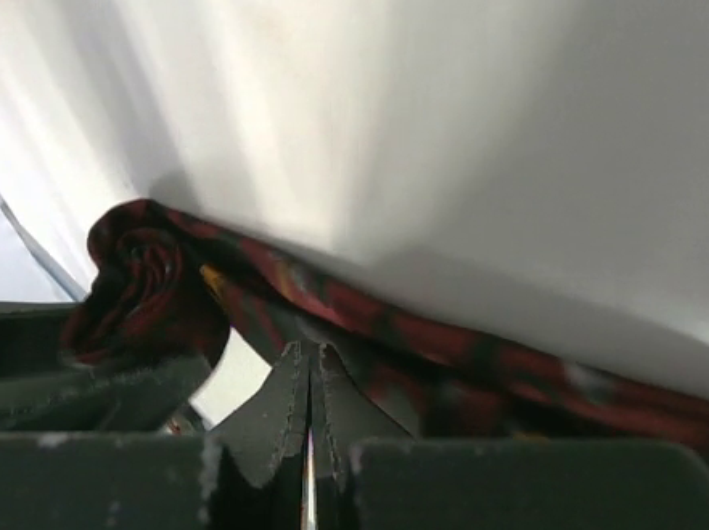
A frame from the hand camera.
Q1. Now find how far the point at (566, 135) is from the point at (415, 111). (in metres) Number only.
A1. 0.029

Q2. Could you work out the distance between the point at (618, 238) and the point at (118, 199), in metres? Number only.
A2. 0.252

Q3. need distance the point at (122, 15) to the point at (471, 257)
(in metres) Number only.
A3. 0.126

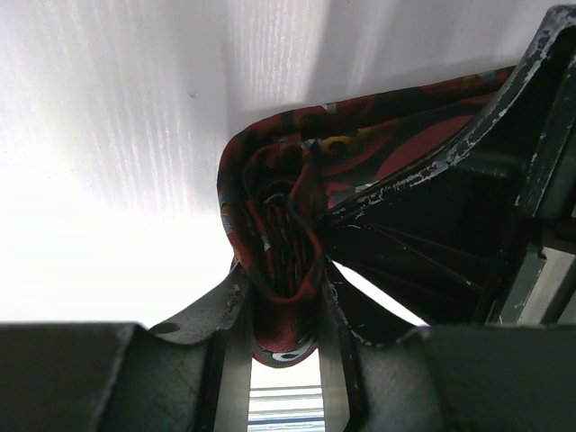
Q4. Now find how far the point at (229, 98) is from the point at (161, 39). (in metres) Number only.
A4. 0.035

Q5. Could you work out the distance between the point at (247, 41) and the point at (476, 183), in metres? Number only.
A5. 0.108

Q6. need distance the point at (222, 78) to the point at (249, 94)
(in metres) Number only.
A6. 0.013

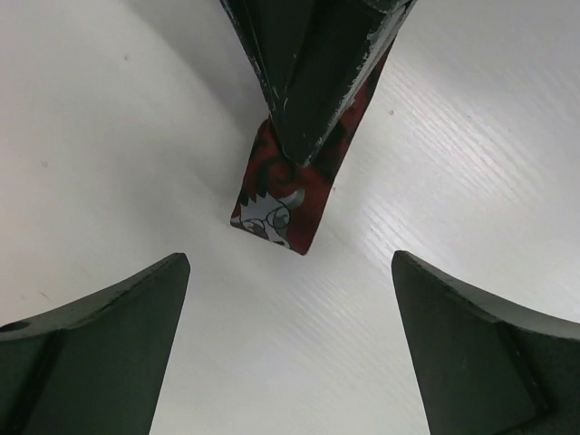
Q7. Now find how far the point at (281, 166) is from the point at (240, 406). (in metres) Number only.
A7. 0.172

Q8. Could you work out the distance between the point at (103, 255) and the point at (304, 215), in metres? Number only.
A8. 0.135

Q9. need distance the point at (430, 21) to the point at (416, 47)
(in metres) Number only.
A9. 0.015

